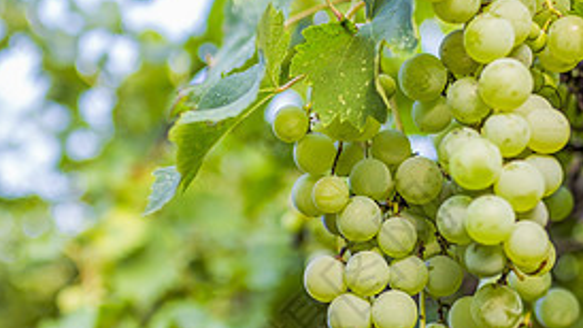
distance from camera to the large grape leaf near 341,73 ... 42 centimetres
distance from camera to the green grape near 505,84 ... 38 centimetres
